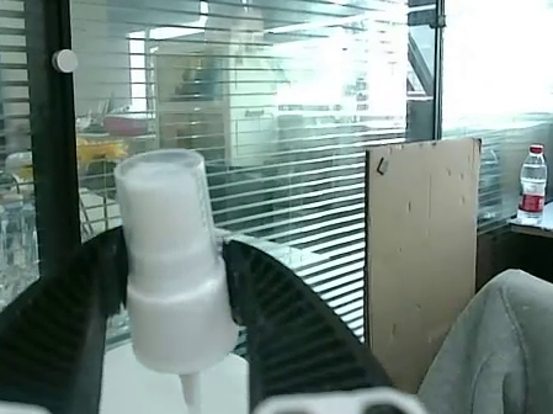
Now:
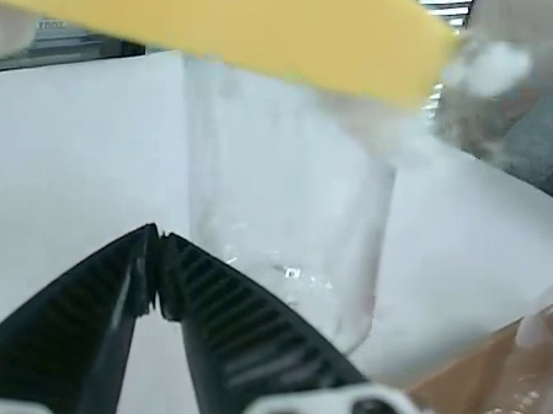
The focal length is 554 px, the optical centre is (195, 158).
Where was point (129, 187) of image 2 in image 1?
out of view
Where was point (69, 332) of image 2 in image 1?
on the gripper
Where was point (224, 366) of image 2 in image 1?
on the gripper
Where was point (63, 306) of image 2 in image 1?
on the gripper
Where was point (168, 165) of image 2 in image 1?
out of view
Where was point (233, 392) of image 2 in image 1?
on the gripper
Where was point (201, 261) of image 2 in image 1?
on the gripper
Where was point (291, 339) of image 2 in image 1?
on the gripper
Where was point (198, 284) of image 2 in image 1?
on the gripper
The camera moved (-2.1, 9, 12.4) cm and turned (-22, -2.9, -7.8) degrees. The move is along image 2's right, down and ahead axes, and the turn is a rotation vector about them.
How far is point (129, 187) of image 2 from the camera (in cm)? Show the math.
Match in image 1: out of view, so can't triangulate
Estimated depth ≈ 43.9 cm
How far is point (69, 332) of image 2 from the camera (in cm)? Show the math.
Match in image 1: it moves with the camera, so can't triangulate
Estimated depth ≈ 9.6 cm
